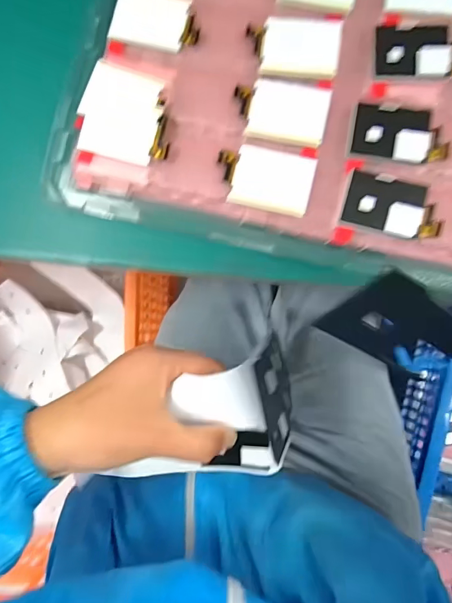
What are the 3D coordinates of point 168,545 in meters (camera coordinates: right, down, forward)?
(-0.046, 0.194, 0.333)

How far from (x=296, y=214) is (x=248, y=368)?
10.0cm

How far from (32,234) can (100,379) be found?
1388mm

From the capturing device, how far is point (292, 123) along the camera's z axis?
0.848 ft

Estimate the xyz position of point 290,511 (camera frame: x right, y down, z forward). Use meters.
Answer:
(0.052, 0.170, 0.338)

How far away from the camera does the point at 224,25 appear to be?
26.2 centimetres

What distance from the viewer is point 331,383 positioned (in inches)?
18.05

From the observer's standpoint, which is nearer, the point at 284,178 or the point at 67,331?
the point at 284,178

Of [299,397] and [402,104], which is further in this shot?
[299,397]

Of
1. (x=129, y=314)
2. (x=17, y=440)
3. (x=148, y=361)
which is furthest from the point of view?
(x=129, y=314)

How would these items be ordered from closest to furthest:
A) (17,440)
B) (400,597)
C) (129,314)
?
(17,440) < (400,597) < (129,314)

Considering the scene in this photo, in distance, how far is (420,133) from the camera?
25.1cm

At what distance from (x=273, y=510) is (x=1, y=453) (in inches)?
8.60

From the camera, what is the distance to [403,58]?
25.5cm

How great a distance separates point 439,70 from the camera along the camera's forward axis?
25.3cm

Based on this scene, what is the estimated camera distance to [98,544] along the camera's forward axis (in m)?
0.35

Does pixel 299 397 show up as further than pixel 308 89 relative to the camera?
Yes

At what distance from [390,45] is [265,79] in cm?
7.9

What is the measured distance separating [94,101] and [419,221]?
0.21m

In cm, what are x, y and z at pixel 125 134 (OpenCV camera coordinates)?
(-6.3, -10.4, 26.0)

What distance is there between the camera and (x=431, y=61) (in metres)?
0.25

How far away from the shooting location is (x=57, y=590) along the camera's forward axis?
0.24 meters

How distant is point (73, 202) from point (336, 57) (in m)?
0.19
